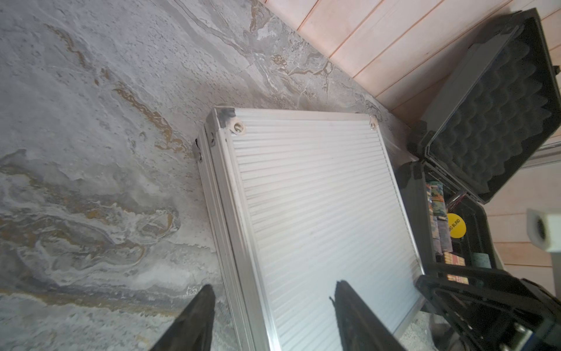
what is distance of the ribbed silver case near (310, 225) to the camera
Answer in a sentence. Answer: The ribbed silver case appears at a camera distance of 14.7cm.
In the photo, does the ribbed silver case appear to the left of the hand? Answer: no
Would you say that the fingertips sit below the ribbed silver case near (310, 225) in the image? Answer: Yes.
